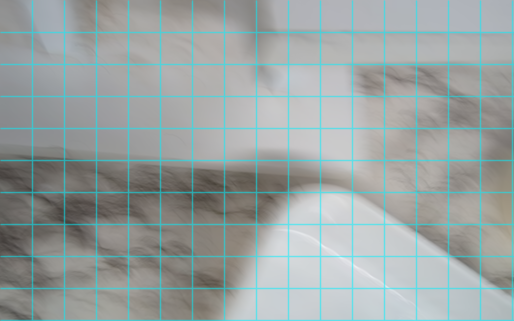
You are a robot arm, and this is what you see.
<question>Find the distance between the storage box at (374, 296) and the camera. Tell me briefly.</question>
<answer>Roughly 26.6 cm from the viewpoint.</answer>
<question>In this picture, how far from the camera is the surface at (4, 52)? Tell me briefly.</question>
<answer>21.6 cm.</answer>
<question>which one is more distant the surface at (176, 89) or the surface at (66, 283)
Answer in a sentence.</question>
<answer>The surface at (176, 89) sits farther back.</answer>
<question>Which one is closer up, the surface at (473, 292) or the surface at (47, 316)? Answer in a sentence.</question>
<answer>Pretty sure it's the surface at (47, 316).</answer>
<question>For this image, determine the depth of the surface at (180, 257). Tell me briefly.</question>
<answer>About 22.8 cm from the camera.</answer>
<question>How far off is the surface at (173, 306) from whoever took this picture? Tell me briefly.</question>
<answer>21.7 cm.</answer>
